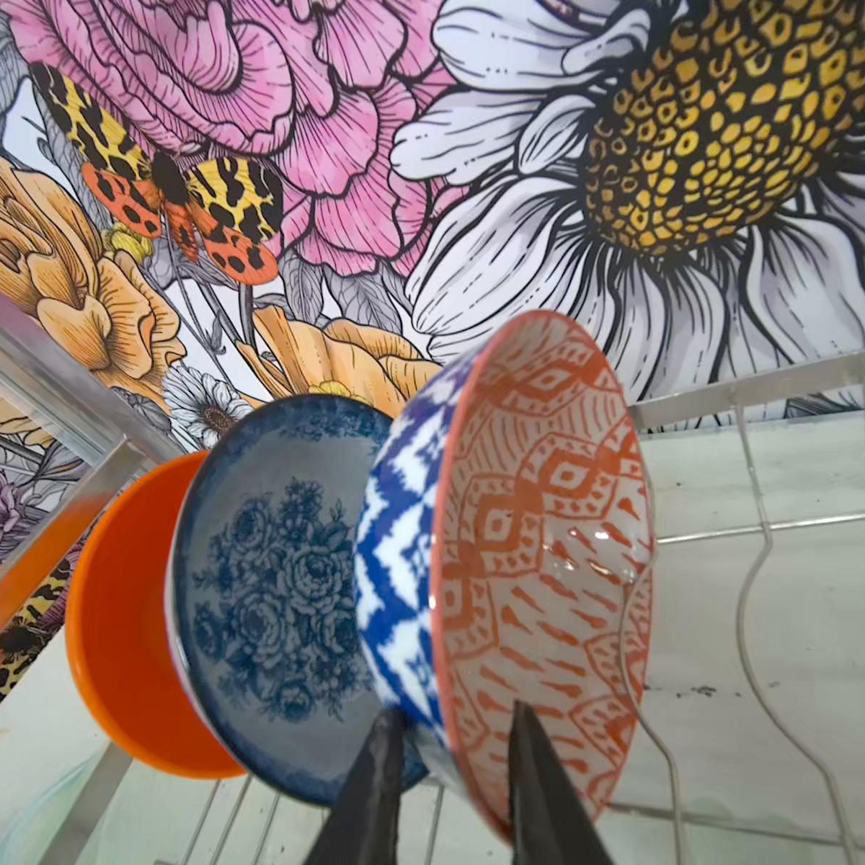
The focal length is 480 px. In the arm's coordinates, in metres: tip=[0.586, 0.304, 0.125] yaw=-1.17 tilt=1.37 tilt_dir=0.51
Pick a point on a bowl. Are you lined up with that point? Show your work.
Bowl: pixel (259, 596)
Where the gripper would land if lowered vertically: (449, 735)
Error right in the image ≈ -0.079 m
Error up in the image ≈ 0.062 m
Image right, in the arm's axes = (cos(yaw), sin(yaw)) = (cos(-1.17), sin(-1.17)) = (0.390, -0.921)
Image up, in the arm's axes = (-sin(yaw), cos(yaw)) = (0.921, 0.390)
Move = error right × image right + error up × image up = -0.079 × (0.390, -0.921) + 0.062 × (0.921, 0.390) = (0.026, 0.097) m
Goal = tip + move = (0.586, 0.304) + (0.026, 0.097) = (0.612, 0.401) m
Distance to move = √(0.026² + 0.097²) = 0.100 m
Lined up (within 0.02 m)? 0.100 ≥ 0.02, so no
